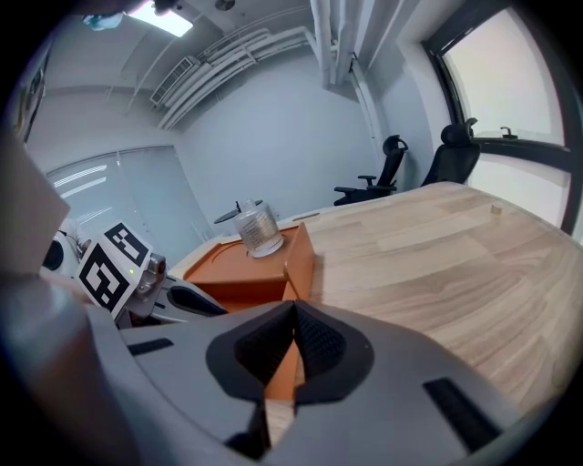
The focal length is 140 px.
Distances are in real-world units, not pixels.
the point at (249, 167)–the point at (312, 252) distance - 2.12 metres
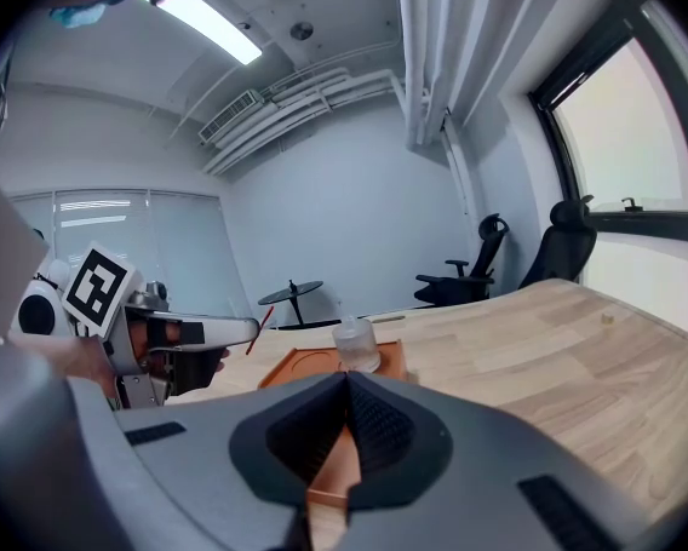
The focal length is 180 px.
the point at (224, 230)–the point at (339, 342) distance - 2.84 metres
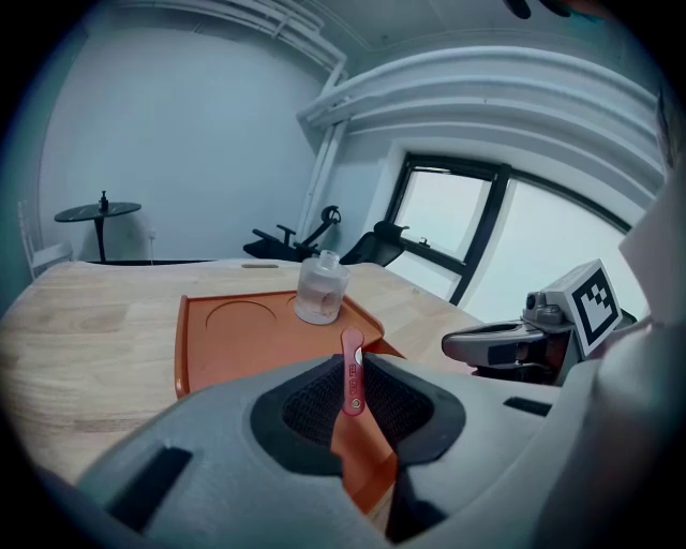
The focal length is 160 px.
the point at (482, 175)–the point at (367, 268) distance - 1.22 metres
